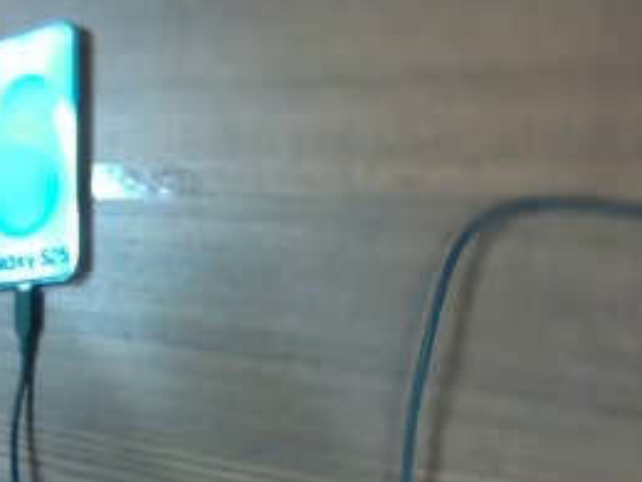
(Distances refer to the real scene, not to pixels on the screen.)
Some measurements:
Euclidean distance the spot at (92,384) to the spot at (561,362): 22 cm
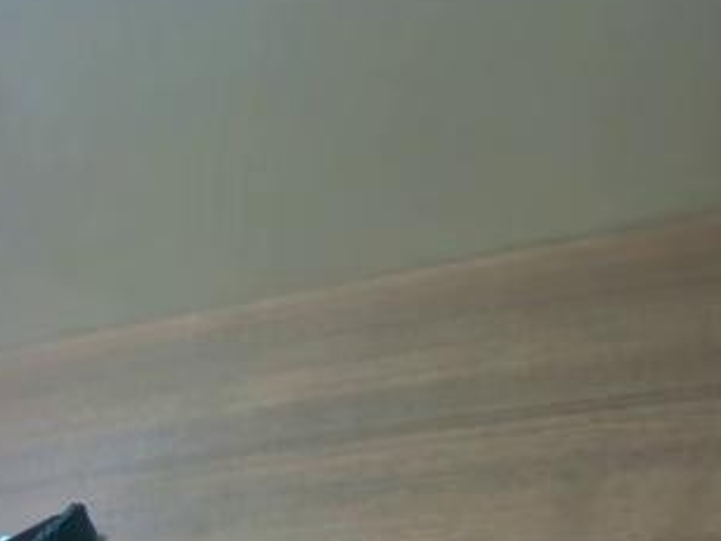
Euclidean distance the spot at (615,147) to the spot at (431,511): 33 cm
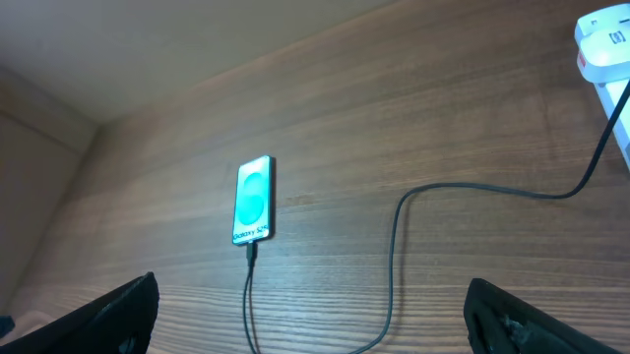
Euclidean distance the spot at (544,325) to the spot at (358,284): 32 cm
